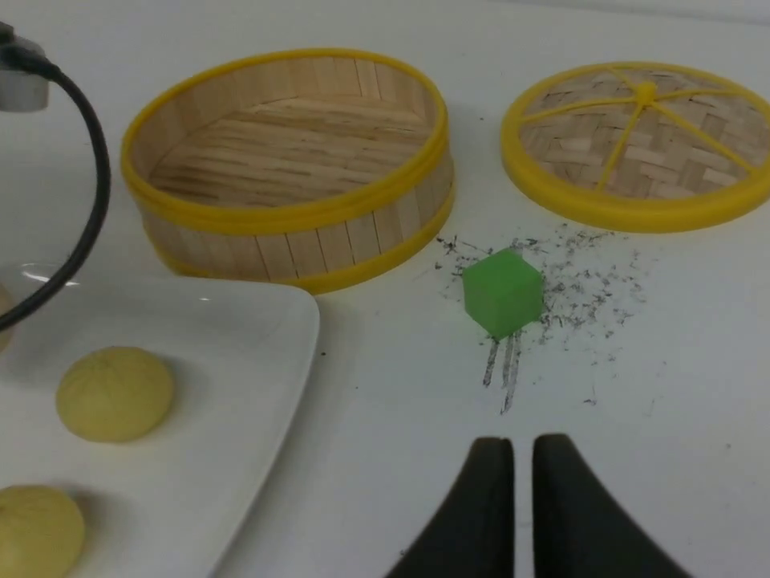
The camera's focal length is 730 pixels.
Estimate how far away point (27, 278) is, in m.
0.48
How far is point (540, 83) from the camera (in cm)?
63.4
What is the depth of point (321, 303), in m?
0.47
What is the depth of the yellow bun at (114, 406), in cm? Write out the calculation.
Actual size ≈ 5.0 cm
Endpoints: (114, 347), (114, 441)
Size in pixels = 441 − 347 = 94 px
Depth = focal length × actual size ÷ size in pixels = 730 × 5.0 ÷ 94 = 38.8 cm
